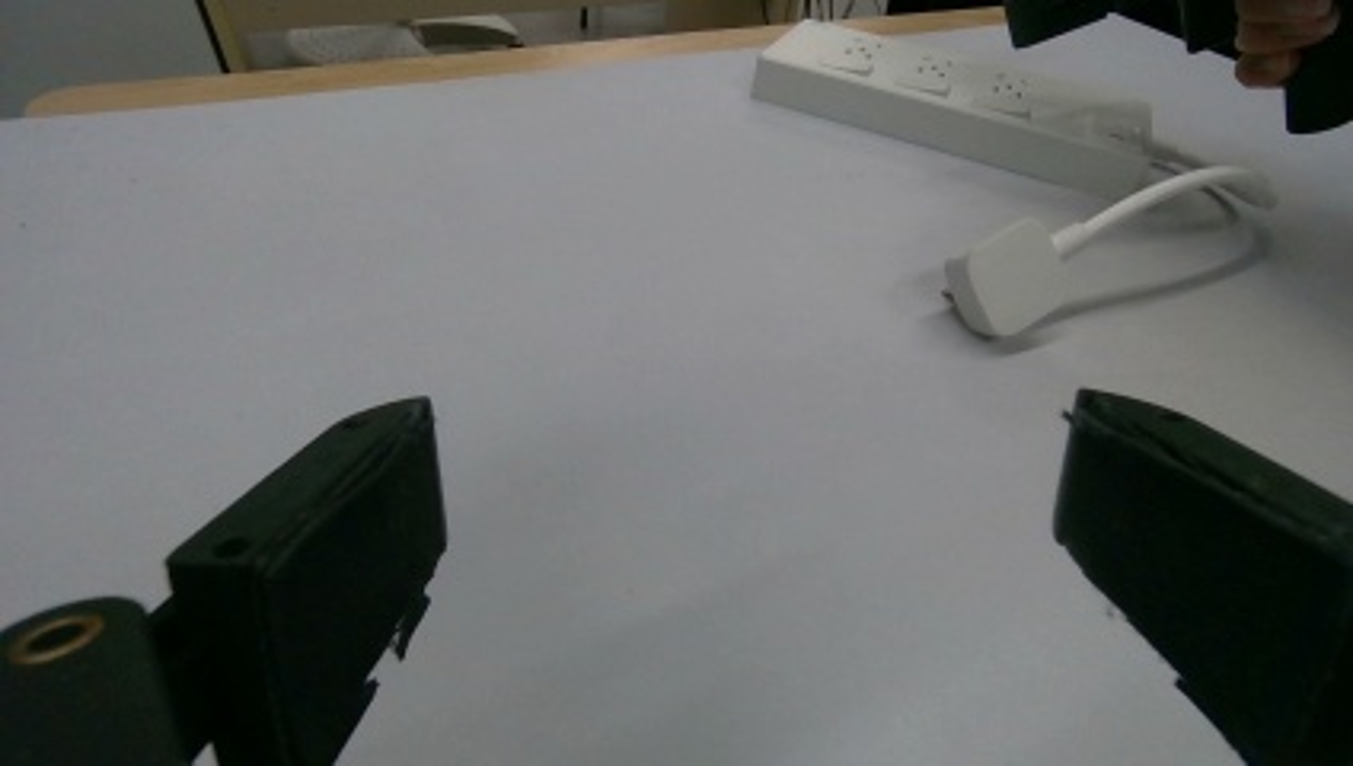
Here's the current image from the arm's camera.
In terms of distance to the camera, between the plug at (1006, 279) and the power strip at (1041, 126) the larger belongs to the power strip.
To grasp the plug at (1006, 279), the gripper must open about 4.1 centimetres.
The estimated distance from the plug at (1006, 279) to the power strip at (1041, 126) is 15.9 centimetres.
